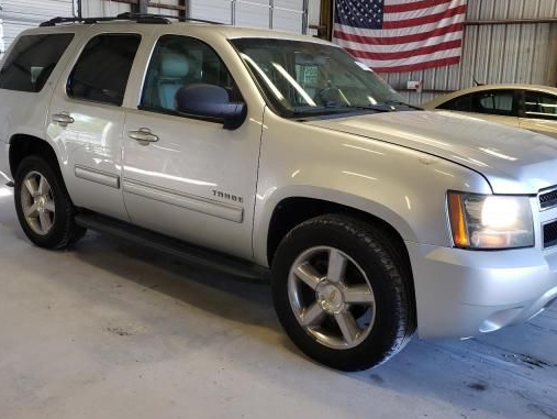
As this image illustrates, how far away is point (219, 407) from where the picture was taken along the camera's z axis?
246cm

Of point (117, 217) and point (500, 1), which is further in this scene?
point (500, 1)

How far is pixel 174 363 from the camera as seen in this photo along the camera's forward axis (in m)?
2.81

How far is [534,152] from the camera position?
264 centimetres

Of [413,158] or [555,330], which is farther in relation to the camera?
[555,330]

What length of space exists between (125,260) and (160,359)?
1640 mm

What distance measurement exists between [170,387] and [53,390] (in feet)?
1.74

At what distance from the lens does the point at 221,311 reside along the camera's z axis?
11.2 feet

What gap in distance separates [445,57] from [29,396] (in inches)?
463

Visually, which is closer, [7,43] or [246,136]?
[246,136]

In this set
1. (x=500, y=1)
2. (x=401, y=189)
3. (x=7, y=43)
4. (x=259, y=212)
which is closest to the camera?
(x=401, y=189)

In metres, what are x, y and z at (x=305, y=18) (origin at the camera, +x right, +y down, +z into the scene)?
(0.68, -4.72, 13.24)

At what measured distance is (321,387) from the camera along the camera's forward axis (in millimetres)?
2619

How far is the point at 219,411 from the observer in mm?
2425

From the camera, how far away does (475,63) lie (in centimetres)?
1205

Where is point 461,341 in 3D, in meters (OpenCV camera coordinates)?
(1.07, 0.77, 3.14)

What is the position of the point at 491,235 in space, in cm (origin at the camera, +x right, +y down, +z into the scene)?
(91, 11, 229)

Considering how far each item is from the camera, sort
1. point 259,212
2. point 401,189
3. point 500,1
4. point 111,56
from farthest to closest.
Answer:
point 500,1 > point 111,56 > point 259,212 > point 401,189

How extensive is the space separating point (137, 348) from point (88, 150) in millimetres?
1524

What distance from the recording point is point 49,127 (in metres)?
4.02

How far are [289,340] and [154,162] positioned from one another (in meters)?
1.34

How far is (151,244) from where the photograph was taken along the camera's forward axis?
140 inches

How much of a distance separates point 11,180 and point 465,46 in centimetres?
1047
